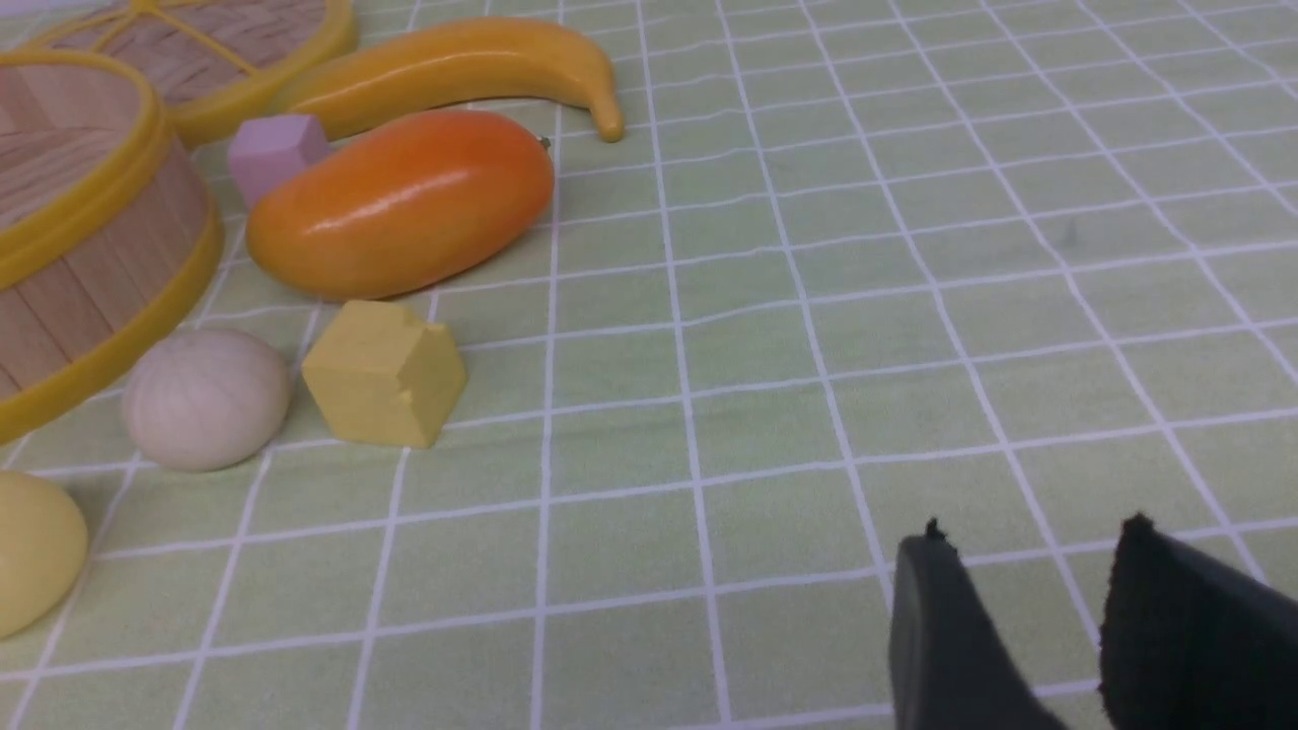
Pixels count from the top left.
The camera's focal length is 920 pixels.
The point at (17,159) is 0.025 metres above the table.
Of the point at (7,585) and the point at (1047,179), the point at (7,585) is higher.
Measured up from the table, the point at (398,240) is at 0.029 metres.
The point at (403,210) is 0.037 metres above the table.
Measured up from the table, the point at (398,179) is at 0.045 metres.
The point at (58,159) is 0.024 metres above the table.
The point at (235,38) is 0.023 metres above the table.
